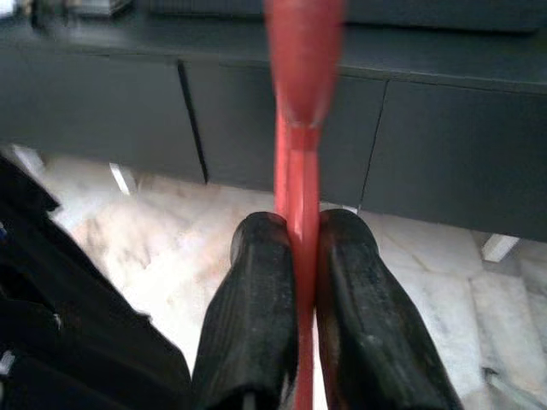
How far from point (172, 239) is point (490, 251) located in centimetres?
87.0

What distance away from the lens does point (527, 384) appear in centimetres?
74.8

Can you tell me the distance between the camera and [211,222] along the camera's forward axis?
3.475 ft

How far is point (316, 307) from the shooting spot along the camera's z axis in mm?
81

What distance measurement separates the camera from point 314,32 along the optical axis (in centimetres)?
6.6

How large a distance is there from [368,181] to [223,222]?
0.498 metres

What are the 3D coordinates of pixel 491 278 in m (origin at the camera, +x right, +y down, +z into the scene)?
(0.572, 0.191, 0.908)

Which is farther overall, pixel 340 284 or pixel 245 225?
pixel 245 225

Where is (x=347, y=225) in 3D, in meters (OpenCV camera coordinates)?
(0.017, 0.004, 0.082)

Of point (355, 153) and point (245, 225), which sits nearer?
point (245, 225)

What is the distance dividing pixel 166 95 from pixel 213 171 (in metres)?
0.209

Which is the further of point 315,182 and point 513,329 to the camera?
point 513,329

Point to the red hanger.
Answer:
[301, 161]

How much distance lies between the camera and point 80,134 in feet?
2.862

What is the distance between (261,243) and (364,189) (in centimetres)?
69.2

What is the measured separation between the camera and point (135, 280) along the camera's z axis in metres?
0.940

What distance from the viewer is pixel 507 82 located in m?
0.514

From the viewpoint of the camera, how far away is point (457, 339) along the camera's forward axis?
813 mm
